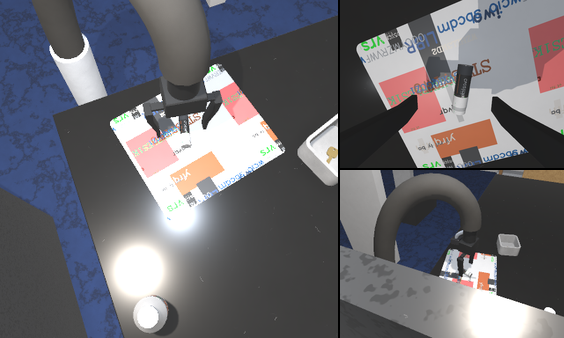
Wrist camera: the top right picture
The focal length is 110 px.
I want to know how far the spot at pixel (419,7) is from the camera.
145 millimetres.
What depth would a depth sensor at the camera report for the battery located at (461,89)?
146 millimetres.
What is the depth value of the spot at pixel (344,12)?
150 millimetres.
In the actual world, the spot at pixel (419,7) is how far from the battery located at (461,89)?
121 millimetres.
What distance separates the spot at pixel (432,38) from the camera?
152 millimetres.
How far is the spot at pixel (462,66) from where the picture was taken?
140 millimetres.
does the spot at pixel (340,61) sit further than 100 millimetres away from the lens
Yes.
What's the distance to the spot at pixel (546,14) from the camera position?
140 millimetres.
